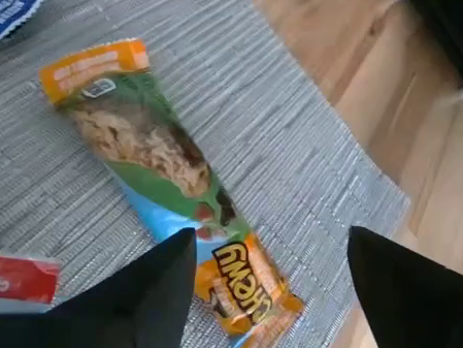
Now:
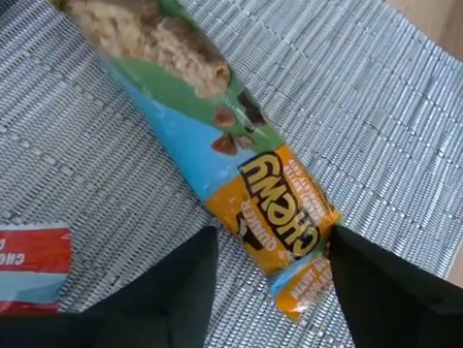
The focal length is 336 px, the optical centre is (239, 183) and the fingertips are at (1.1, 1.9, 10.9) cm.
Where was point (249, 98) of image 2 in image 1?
[225, 195]
